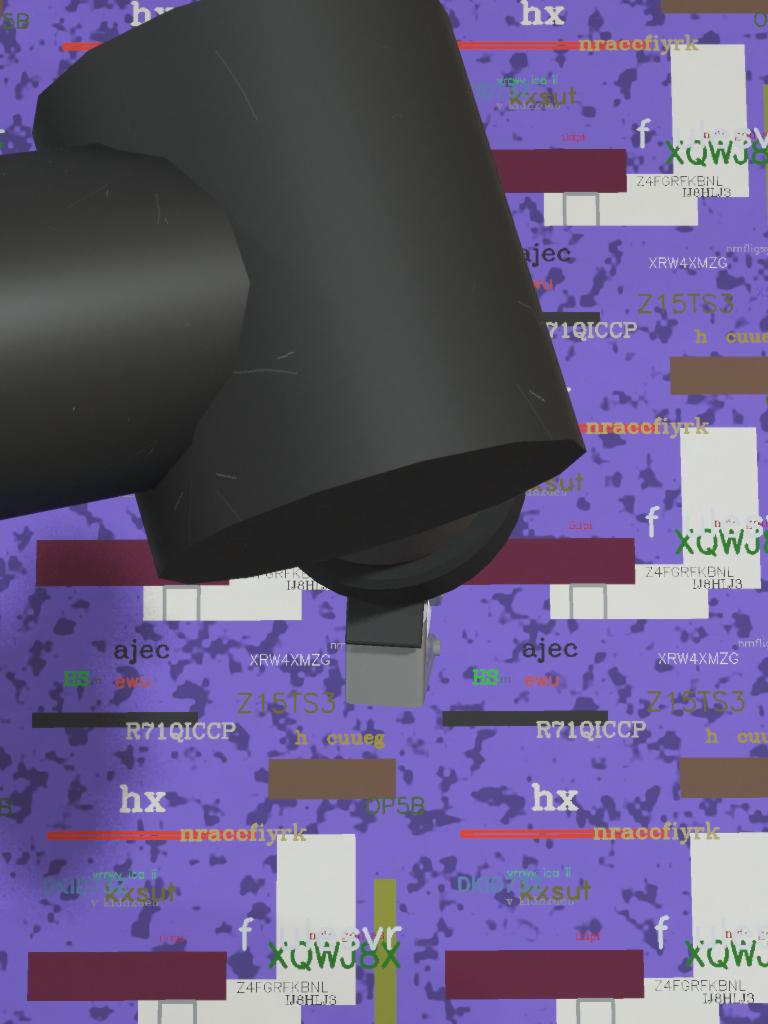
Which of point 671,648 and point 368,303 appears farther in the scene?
point 671,648

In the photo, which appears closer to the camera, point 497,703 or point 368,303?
point 368,303

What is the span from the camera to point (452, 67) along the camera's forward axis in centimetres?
38.0

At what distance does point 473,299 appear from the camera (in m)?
0.361

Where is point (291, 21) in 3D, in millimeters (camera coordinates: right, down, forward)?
(-14, -76, 361)

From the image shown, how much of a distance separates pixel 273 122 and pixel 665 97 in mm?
647

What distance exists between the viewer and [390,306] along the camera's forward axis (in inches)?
13.96

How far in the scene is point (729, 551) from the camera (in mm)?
949

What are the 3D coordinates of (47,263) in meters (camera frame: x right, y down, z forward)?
(-0.049, -0.036, 0.341)

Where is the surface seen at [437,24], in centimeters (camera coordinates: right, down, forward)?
(0.9, -7.9, 38.0)

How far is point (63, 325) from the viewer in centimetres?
34.0

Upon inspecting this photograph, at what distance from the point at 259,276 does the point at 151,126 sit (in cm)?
3.1

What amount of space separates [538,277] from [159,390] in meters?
0.630

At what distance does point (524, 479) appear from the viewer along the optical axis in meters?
0.395

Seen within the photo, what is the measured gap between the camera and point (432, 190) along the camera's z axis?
36.3 centimetres

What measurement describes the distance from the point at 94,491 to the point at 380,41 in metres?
0.083

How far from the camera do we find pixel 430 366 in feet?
1.163

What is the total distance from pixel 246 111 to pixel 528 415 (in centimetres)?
6.4

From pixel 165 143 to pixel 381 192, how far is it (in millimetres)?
34

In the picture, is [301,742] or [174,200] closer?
[174,200]

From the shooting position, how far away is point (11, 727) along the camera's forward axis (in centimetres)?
93.7
